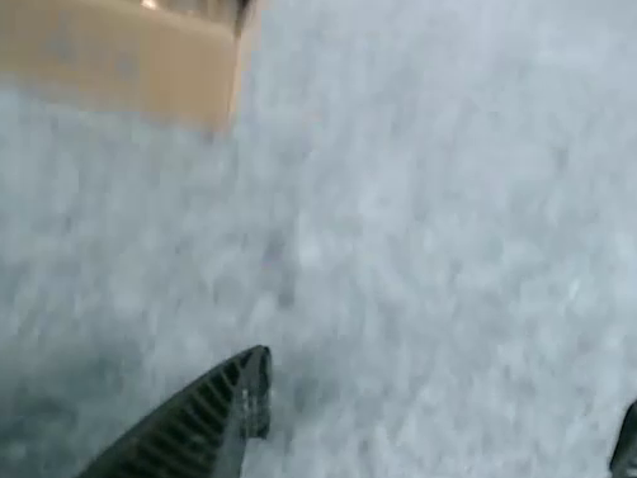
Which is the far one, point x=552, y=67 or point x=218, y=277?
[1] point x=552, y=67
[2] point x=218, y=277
1
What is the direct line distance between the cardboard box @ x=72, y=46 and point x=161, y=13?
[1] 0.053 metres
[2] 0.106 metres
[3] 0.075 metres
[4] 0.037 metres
4
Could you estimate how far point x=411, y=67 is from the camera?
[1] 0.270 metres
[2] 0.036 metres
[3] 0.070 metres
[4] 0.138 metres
1
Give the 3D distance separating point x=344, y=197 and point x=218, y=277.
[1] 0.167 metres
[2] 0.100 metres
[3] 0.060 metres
3
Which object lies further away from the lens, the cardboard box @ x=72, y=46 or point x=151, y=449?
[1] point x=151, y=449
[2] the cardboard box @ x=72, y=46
2
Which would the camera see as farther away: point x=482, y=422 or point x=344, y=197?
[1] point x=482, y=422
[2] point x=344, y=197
2
